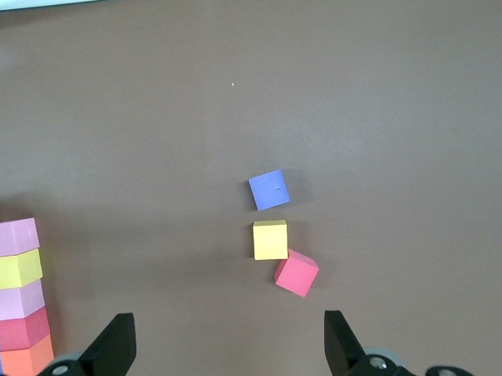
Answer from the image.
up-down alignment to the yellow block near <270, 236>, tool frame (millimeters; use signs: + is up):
-53
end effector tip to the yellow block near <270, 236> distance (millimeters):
415
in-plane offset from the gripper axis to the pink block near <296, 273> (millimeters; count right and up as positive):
(96, -121)
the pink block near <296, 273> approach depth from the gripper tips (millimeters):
408
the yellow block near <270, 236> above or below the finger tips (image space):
above
